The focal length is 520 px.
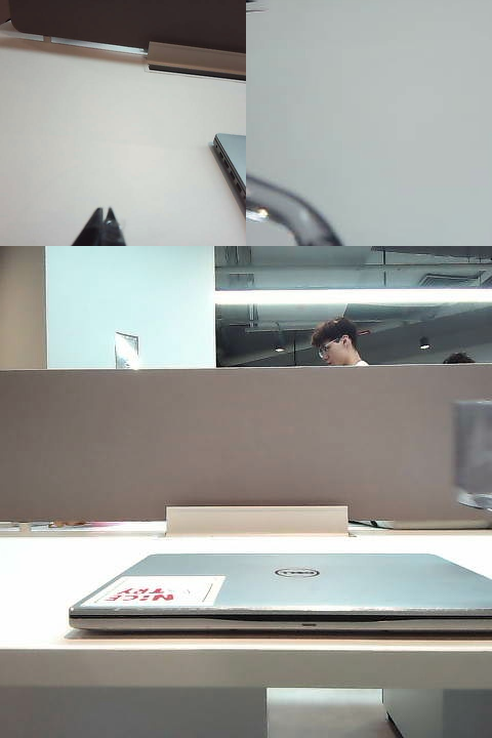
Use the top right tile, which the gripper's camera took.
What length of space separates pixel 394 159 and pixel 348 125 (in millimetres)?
44

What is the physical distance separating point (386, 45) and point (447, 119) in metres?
0.098

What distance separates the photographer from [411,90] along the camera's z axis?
1.176ft

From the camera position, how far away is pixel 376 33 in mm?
417

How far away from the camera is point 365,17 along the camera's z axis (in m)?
0.436

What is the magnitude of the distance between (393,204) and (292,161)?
0.233 ft

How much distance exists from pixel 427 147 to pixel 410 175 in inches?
0.98

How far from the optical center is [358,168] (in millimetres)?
312

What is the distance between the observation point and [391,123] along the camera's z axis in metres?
0.337

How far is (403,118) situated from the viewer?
1.115ft

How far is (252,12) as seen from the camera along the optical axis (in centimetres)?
46.0

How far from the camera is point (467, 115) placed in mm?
335

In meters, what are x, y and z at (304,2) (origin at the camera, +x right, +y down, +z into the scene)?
(-0.058, -0.108, 0.465)

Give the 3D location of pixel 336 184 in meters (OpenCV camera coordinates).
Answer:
(-0.019, 0.035, 0.305)

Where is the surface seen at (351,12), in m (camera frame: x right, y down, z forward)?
(-0.015, -0.094, 0.443)

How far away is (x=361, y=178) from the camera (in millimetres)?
307

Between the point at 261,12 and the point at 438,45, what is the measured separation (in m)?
0.166

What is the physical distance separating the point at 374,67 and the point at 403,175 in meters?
0.107
